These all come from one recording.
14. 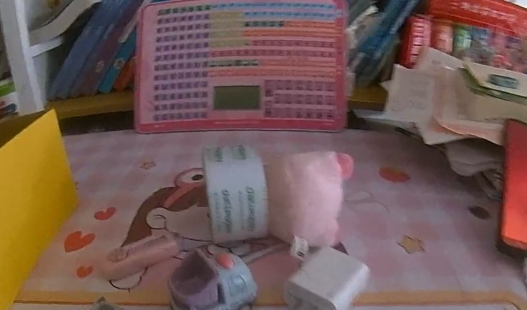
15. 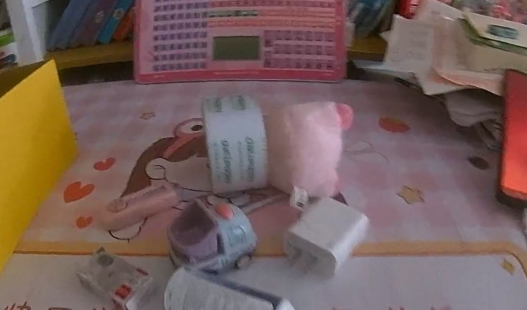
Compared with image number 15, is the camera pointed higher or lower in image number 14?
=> Higher.
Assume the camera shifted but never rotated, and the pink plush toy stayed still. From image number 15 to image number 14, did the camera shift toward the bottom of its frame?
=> No.
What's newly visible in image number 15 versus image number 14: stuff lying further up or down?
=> Down.
